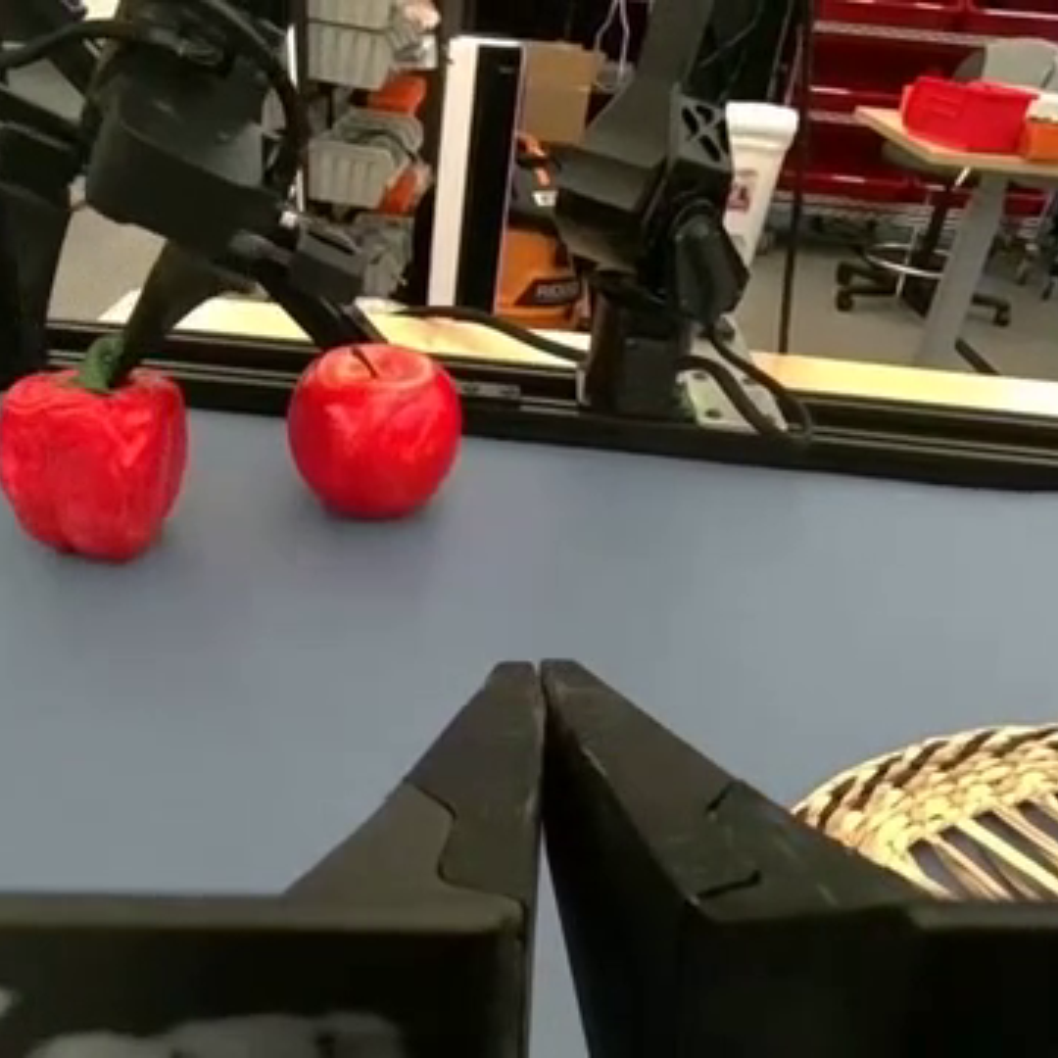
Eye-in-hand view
Width-wise, the red apple at column 374, row 412 comes in at 76 mm.
A grasp on the pepper requires a jaw opening of about 83 mm.
